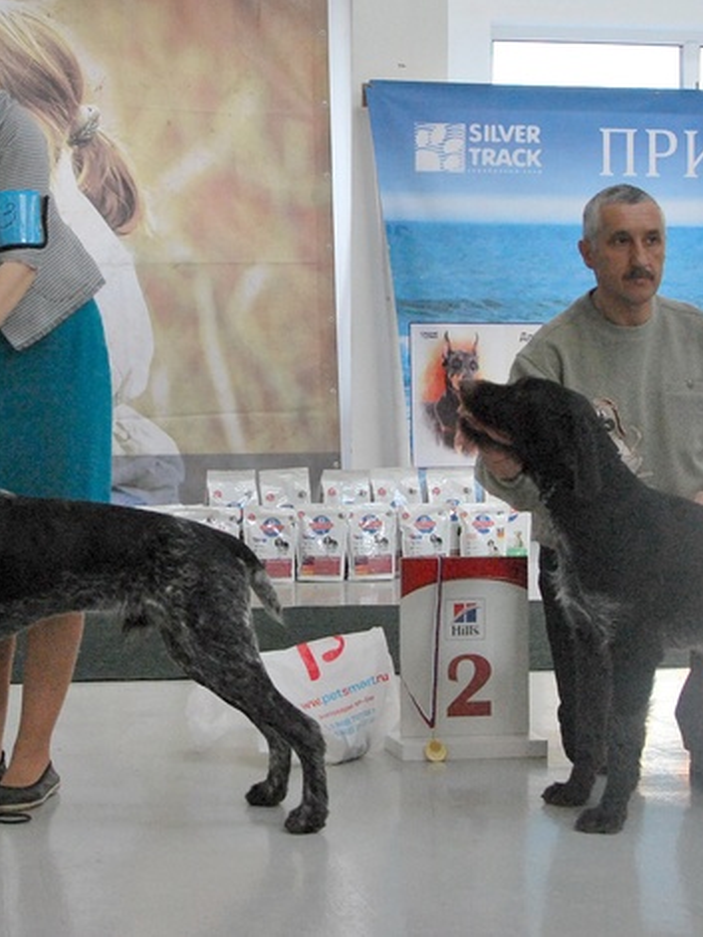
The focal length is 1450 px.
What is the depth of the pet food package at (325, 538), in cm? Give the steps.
Edge pixels: (322, 504), (322, 581)
True size ~ 29.0 cm
Size in pixels = 581 - 504 = 77 px
Distance from the camera = focal length * true size / size in pixels = 1450 * 29.0 / 77 = 546.1 cm
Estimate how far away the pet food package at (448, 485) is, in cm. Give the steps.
Edge pixels: (424, 487), (479, 488)
True size ~ 21.6 cm
Size in pixels = sqrt((479 - 424)**2 + (488 - 487)**2) = 55 px
Distance from the camera = focal length * true size / size in pixels = 1450 * 21.6 / 55 = 569.5 cm
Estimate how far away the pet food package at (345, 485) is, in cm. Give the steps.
Edge pixels: (320, 488), (371, 488)
True size ~ 19.6 cm
Size in pixels = 371 - 320 = 51 px
Distance from the camera = focal length * true size / size in pixels = 1450 * 19.6 / 51 = 557.3 cm
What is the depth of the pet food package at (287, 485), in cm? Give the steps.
Edge pixels: (257, 487), (310, 487)
True size ~ 20.8 cm
Size in pixels = 310 - 257 = 53 px
Distance from the camera = focal length * true size / size in pixels = 1450 * 20.8 / 53 = 569.1 cm
